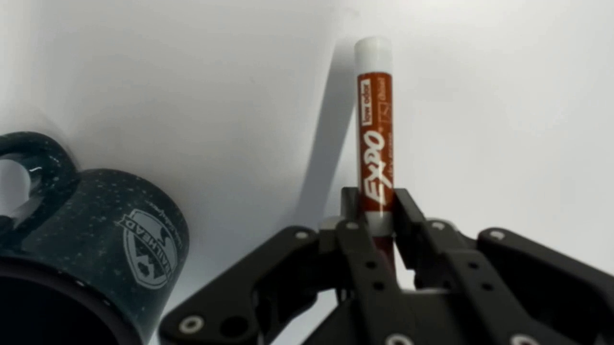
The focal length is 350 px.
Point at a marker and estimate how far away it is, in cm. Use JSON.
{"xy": [374, 47], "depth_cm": 16.4}
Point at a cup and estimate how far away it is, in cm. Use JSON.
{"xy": [94, 241], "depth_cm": 16.1}
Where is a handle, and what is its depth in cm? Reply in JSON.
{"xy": [29, 147], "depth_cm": 19.0}
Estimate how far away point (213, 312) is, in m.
0.086
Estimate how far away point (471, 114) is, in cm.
20.8
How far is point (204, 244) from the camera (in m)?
0.244
